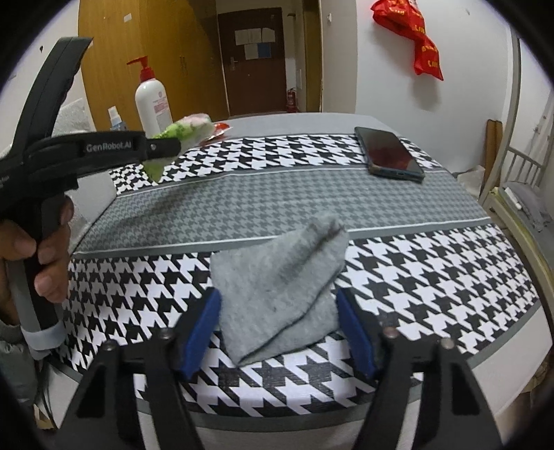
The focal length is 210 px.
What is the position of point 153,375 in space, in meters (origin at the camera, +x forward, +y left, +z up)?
(0.049, 0.040, -0.046)

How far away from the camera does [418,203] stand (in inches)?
7.39

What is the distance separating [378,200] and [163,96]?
383 mm

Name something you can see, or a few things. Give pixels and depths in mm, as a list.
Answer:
- folded grey cloth [277, 277]: 126 mm
- bag [187, 127]: 171 mm

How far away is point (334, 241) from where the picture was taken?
13.6 cm

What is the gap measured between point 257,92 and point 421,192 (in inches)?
148.43

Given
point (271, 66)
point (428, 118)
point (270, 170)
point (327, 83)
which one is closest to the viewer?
point (270, 170)

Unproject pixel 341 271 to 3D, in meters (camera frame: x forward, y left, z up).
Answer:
(0.140, -0.044, -0.024)

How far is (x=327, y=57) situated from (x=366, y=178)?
176.4cm

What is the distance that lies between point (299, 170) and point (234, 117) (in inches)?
143.26

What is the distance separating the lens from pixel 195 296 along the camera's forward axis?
0.434ft

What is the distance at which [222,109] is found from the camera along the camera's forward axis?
113.89 inches

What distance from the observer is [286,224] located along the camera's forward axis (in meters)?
0.18

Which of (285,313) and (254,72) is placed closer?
(285,313)

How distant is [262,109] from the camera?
3.28m

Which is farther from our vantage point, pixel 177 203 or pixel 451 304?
pixel 177 203

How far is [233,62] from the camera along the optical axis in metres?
2.60

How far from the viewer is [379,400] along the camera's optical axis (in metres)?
0.04
